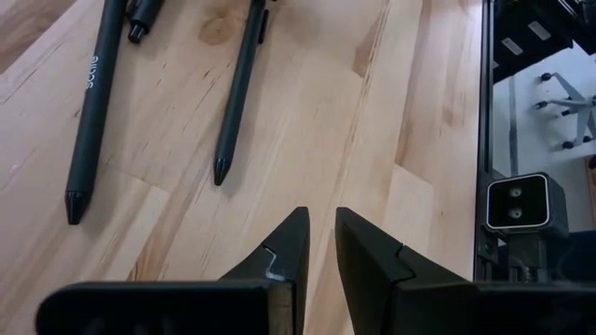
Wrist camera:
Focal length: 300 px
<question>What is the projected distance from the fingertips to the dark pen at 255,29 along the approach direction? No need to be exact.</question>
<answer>approx. 5 inches</answer>
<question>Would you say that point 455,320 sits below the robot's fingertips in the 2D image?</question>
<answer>yes</answer>
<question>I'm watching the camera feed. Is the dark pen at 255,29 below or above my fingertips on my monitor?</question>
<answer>above</answer>
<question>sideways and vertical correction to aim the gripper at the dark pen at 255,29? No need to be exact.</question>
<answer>2 inches left and 3 inches up</answer>
